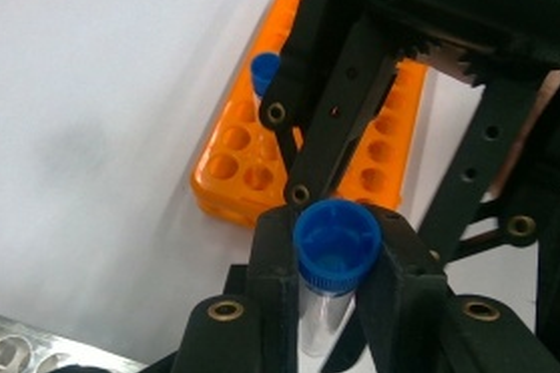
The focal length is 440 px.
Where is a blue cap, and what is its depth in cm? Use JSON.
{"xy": [336, 233], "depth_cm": 9.5}
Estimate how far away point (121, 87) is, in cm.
34.7
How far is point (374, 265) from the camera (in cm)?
9.0
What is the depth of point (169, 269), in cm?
28.7
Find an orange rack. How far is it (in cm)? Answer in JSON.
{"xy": [237, 179], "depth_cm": 26.2}
